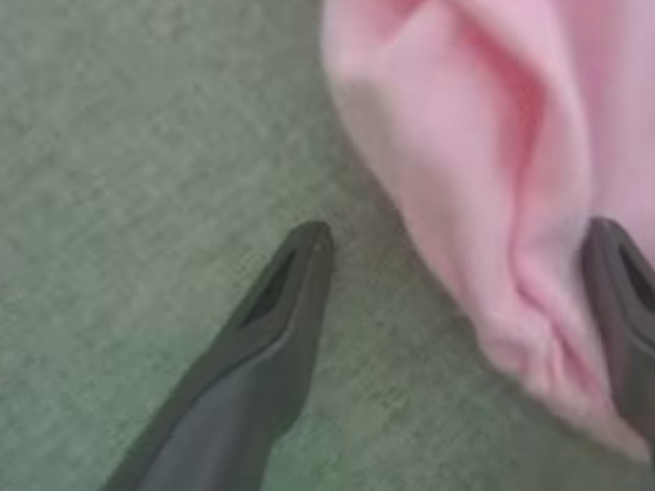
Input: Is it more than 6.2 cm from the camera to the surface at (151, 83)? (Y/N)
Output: Y
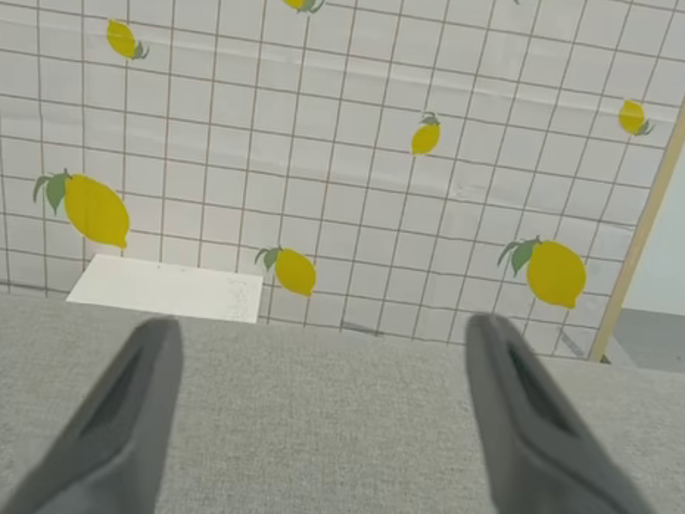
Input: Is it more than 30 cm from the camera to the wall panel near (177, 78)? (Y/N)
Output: Y
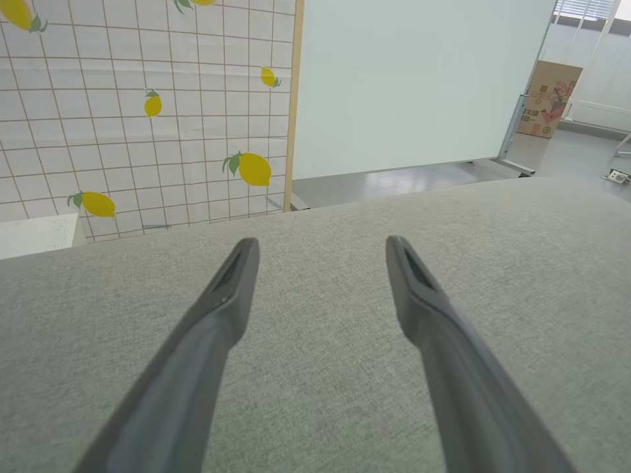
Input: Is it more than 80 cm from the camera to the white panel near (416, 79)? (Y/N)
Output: Y
